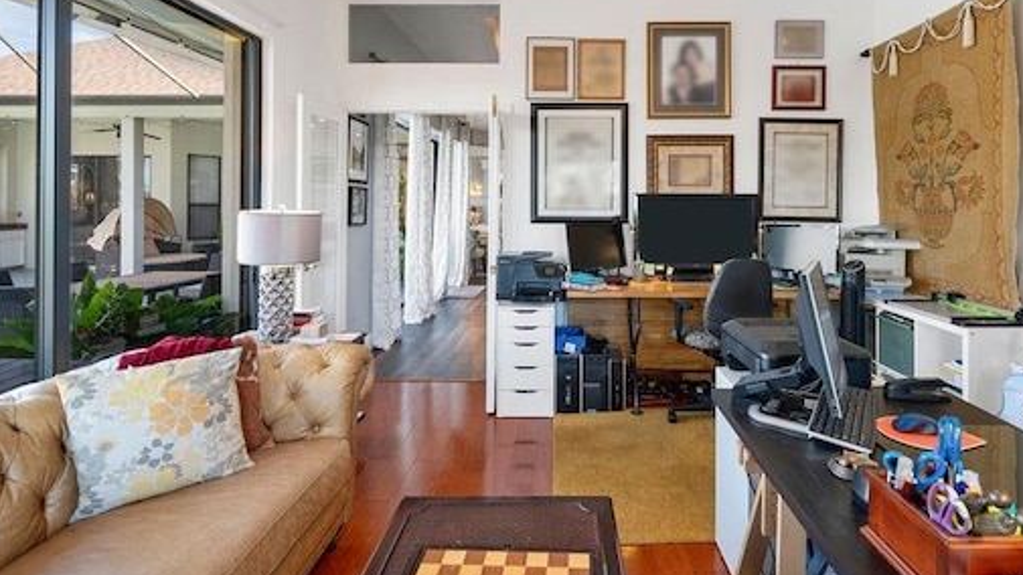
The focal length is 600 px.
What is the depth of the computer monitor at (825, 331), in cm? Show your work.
Edges: (806, 267), (838, 419)
True size parallel to the image plane ~ 36.6 cm
Size in the image = sqrt((838 - 806)**2 + (419 - 267)**2) = 155 px
Depth = focal length * true size / size in the image = 600 * 36.6 / 155 = 141.7 cm
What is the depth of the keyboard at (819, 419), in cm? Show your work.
Edges: (748, 407), (877, 433)
True size parallel to the image plane ~ 32.1 cm
Size in the image = sqrt((877 - 748)**2 + (433 - 407)**2) = 132 px
Depth = focal length * true size / size in the image = 600 * 32.1 / 132 = 145.9 cm
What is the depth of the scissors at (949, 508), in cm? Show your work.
Edges: (934, 483), (966, 535)
True size parallel to the image plane ~ 8.7 cm
Size in the image = sqrt((966 - 934)**2 + (535 - 483)**2) = 61 px
Depth = focal length * true size / size in the image = 600 * 8.7 / 61 = 85.6 cm
